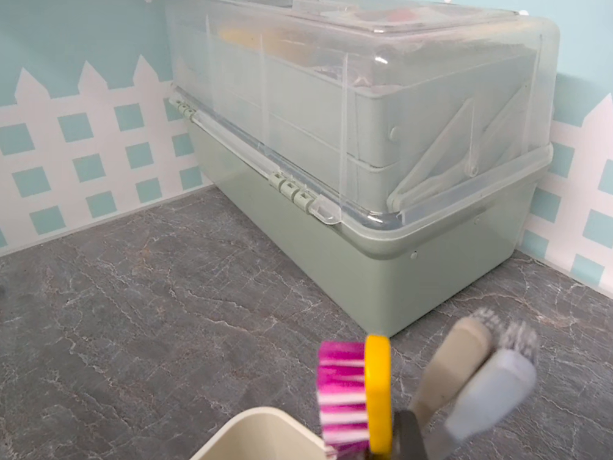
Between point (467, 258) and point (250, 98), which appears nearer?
point (467, 258)

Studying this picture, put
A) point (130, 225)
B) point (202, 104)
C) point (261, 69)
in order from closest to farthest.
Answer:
point (261, 69) < point (202, 104) < point (130, 225)

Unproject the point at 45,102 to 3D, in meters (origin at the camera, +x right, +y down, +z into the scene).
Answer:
(-0.287, -0.134, 0.514)

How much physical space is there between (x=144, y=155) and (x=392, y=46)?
0.448m

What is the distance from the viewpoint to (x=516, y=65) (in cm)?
28.0

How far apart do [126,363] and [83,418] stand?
1.73 inches

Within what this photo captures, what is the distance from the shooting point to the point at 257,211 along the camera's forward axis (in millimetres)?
457

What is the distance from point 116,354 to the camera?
0.351 m

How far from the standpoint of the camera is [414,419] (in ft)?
0.292

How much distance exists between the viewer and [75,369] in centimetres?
34.3

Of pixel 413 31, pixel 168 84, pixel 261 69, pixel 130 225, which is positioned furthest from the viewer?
pixel 168 84

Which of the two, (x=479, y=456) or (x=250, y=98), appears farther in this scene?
(x=250, y=98)

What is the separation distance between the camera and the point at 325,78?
0.267 metres

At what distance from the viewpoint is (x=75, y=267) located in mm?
452

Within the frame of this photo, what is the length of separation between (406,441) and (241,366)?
0.262m

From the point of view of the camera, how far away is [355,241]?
0.918 feet

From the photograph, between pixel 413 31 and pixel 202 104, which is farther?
pixel 202 104

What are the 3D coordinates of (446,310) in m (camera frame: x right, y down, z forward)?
(0.127, 0.067, 0.353)

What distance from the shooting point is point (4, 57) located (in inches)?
18.92

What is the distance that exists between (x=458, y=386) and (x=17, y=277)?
466 millimetres

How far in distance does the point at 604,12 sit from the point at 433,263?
25.7 cm

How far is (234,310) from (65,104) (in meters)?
0.325

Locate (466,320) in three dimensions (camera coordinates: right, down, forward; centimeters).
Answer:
(4.0, 2.1, 9.8)
